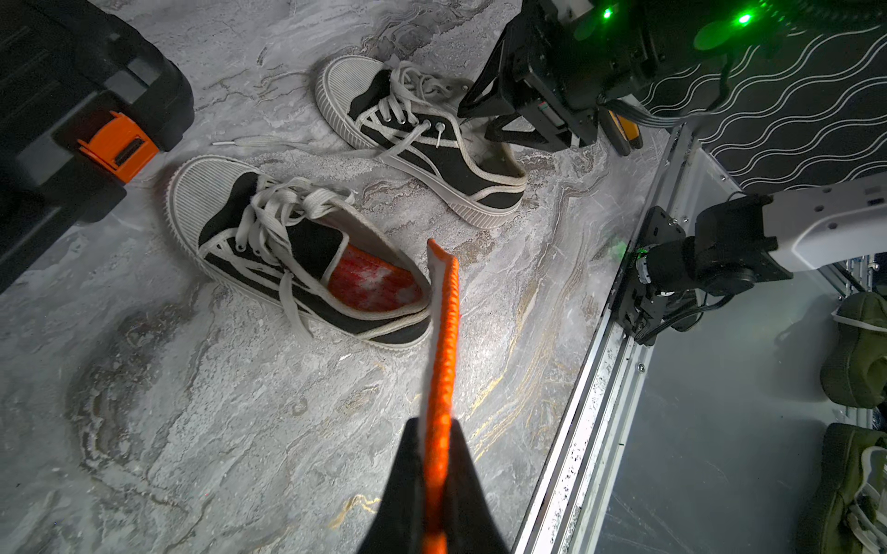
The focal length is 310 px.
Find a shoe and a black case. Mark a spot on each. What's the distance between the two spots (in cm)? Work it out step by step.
Shoe: at (278, 239), depth: about 22.3 cm
Black case: at (81, 68), depth: about 20.2 cm
Gap in the image plane: about 15.8 cm
Depth gap = 22.3 - 20.2 = 2.1 cm
Straight-line distance = sqrt(gap in the image plane^2 + depth gap^2) = sqrt(15.8^2 + 2.1^2) = 15.9 cm
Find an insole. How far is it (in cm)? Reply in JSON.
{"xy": [371, 285], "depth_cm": 27.2}
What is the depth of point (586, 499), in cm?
34.1
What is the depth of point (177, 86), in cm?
24.2
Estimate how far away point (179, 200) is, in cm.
24.0
